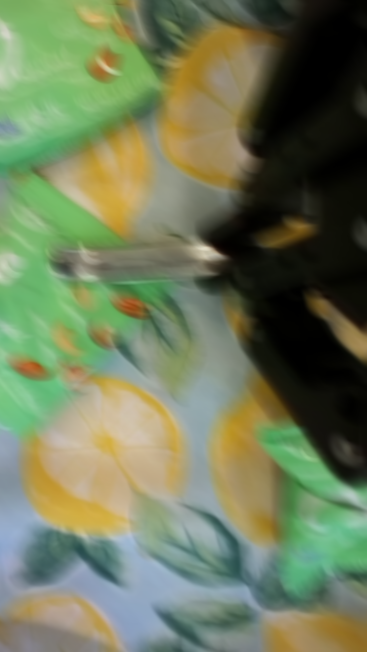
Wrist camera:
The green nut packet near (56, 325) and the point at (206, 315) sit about 7.0 centimeters from each other.
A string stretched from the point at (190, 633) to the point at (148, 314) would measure 15.1 centimeters.
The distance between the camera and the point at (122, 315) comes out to 17.6 centimeters.
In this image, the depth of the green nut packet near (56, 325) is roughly 17.0 centimeters.
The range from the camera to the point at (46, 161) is 18.6 centimeters.
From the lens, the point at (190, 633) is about 17.4 centimeters away.
